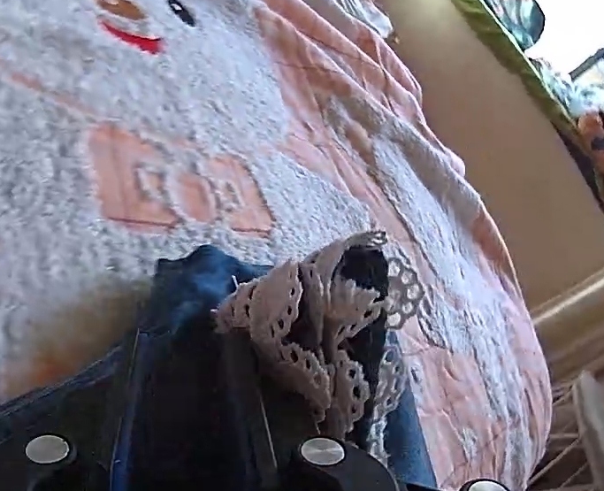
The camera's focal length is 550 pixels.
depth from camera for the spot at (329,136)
405 millimeters
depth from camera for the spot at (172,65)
268 millimeters
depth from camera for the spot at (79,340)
147 millimeters
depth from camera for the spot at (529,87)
1680 millimeters
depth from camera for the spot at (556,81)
1760 millimeters
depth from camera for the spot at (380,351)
115 millimeters
